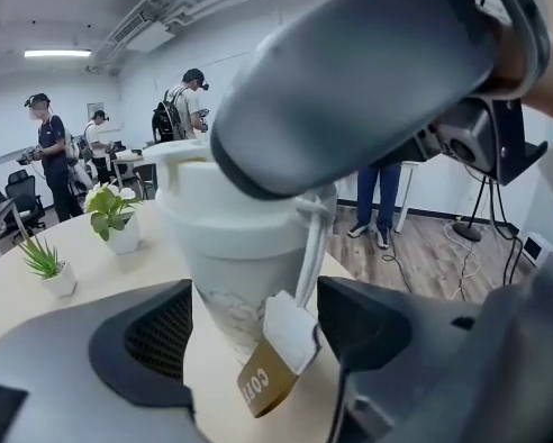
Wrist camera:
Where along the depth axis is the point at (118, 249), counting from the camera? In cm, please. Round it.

25cm

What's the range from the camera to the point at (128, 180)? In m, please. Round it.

2.85m

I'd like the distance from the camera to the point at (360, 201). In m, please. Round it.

1.60m

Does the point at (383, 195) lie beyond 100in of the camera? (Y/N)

N

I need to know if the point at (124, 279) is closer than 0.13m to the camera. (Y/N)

N

